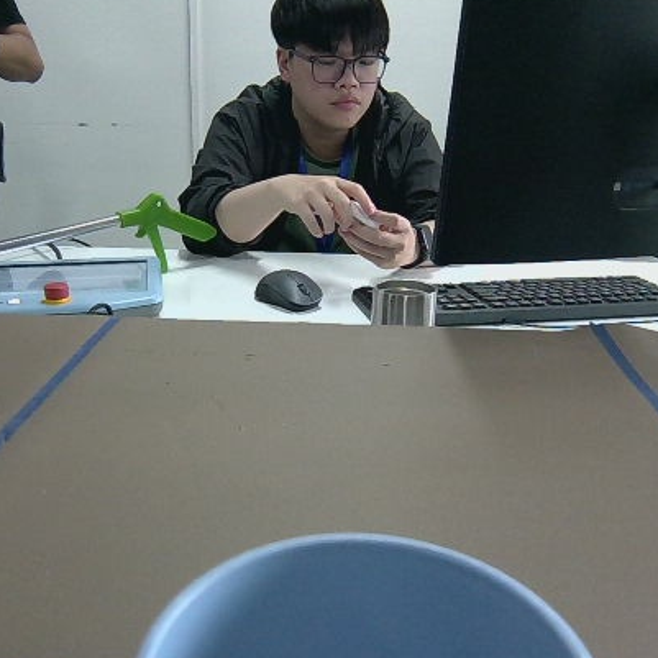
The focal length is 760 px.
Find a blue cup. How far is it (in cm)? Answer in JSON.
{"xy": [332, 642], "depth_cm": 16.9}
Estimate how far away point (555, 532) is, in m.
0.358
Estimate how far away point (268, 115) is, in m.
1.341
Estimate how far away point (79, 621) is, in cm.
29.5
